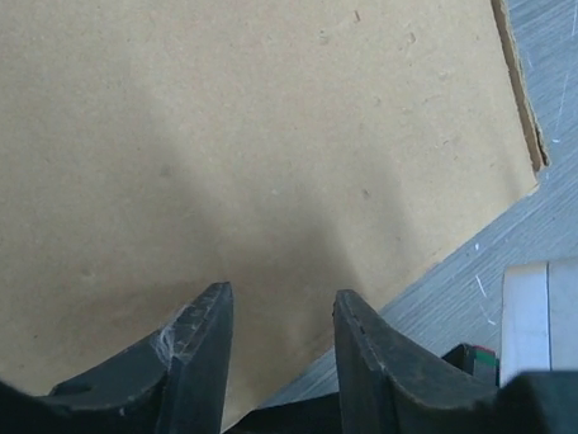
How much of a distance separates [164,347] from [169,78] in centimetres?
8.2

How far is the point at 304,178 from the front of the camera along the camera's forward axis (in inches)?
6.66

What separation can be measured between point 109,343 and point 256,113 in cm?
8.2

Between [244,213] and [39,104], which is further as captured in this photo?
[244,213]

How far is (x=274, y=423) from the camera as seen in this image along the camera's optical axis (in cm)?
16.8

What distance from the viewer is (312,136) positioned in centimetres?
17.2

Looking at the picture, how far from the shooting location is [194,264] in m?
0.15

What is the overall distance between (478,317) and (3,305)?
255 mm

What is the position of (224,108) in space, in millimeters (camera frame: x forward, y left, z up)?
(153, 20, 33)

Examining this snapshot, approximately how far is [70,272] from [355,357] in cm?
7.9

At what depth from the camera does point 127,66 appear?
136 millimetres

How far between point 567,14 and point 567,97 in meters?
0.05

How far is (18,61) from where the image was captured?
0.12 m

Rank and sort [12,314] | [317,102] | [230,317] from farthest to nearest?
[317,102] → [230,317] → [12,314]

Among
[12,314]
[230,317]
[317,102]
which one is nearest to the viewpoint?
[12,314]

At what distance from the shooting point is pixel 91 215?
132 mm

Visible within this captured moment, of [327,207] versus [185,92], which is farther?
[327,207]

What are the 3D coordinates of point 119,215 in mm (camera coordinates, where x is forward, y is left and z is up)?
(136, 47, 0)

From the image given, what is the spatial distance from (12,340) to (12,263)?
0.78 inches

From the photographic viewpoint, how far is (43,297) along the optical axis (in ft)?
0.42

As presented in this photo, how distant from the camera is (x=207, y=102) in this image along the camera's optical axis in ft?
0.49

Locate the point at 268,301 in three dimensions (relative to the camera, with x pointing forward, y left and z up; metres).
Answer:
(0.163, 0.007, -0.028)

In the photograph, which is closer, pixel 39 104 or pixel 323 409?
pixel 39 104
